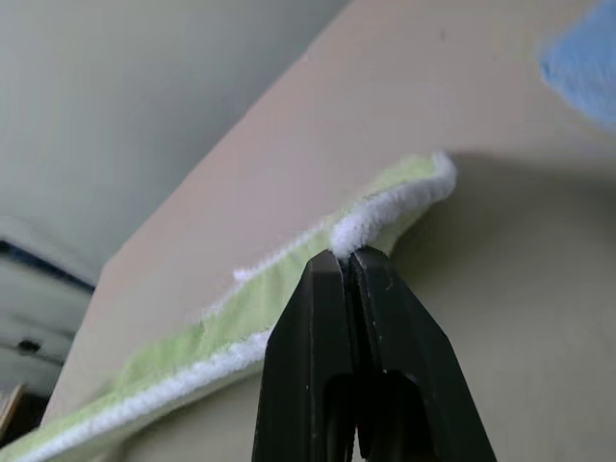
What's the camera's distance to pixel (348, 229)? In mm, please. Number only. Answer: 92
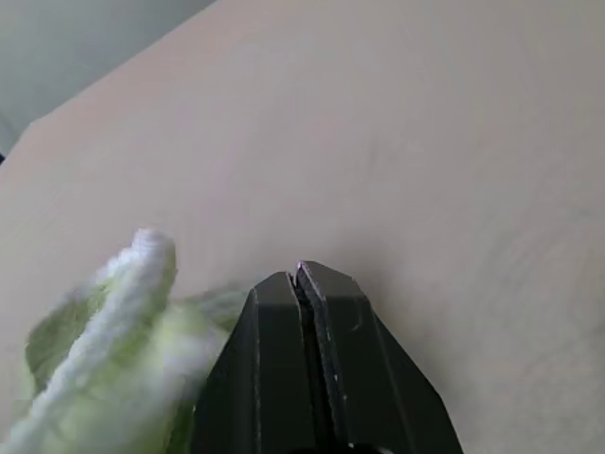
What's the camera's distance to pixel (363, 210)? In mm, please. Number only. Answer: 241
